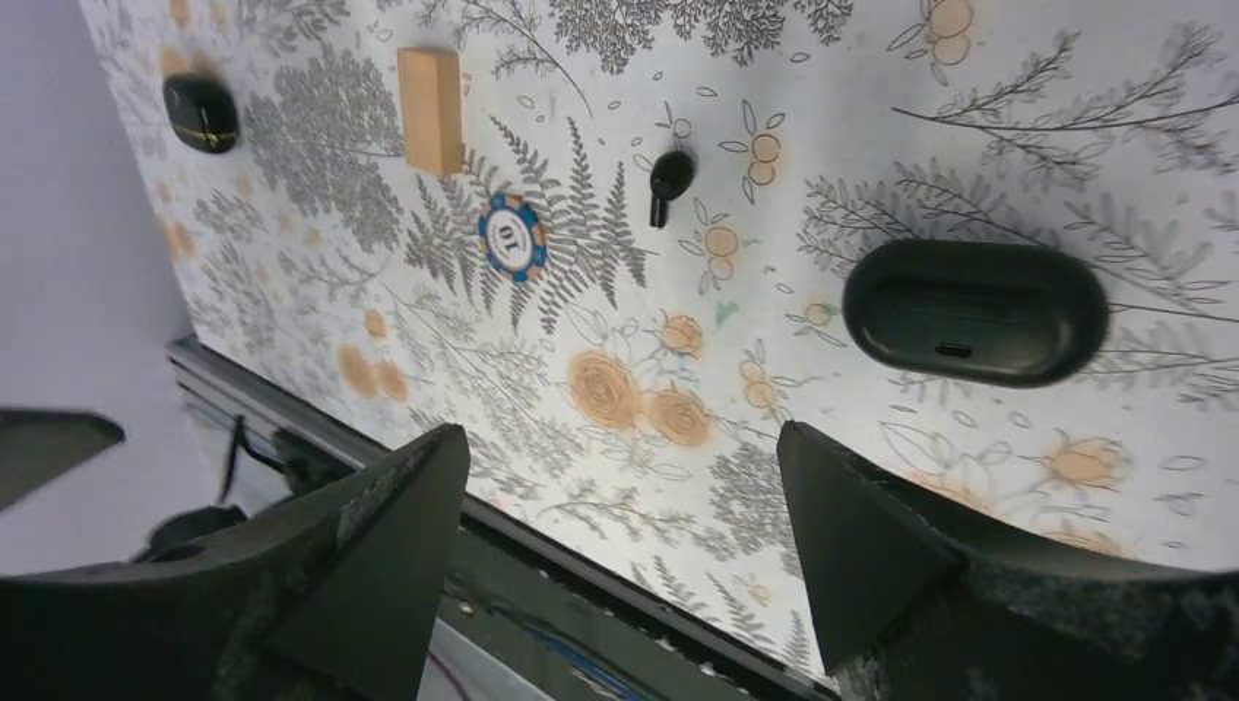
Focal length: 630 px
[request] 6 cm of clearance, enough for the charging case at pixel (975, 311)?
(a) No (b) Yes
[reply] b
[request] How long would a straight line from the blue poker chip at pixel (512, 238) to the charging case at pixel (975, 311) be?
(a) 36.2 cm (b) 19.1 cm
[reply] b
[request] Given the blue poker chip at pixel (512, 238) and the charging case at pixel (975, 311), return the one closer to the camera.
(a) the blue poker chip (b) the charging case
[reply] b
